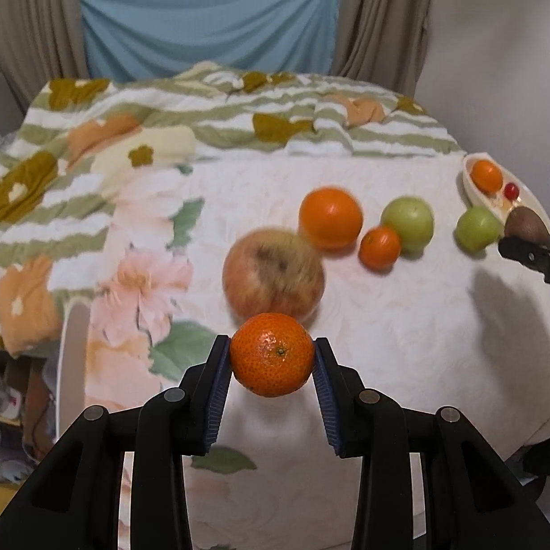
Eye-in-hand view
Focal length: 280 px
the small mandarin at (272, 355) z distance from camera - 9.8 cm
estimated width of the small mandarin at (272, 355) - 3.3 cm
